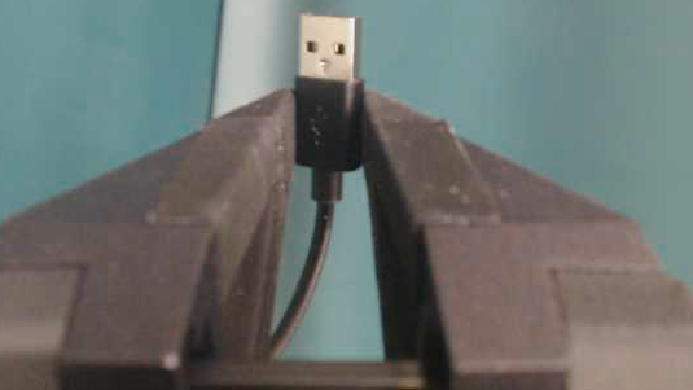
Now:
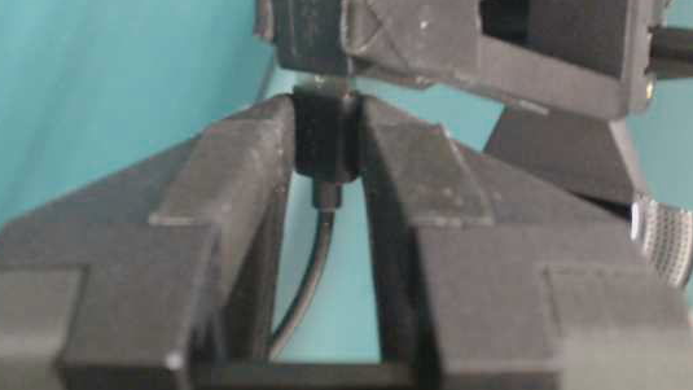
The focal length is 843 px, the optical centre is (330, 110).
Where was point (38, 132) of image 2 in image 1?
out of view
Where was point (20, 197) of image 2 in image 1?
out of view
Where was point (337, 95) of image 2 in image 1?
moved
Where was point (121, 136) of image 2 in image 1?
out of view
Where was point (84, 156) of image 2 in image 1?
out of view
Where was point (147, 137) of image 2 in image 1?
out of view
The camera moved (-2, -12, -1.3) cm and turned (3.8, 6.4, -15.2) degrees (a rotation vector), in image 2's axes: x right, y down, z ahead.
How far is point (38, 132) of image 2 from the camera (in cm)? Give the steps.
Match in image 1: out of view, so can't triangulate
Depth by eye ≈ 34.4 cm
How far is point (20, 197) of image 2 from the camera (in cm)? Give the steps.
Match in image 1: out of view, so can't triangulate
Depth by eye ≈ 35.5 cm
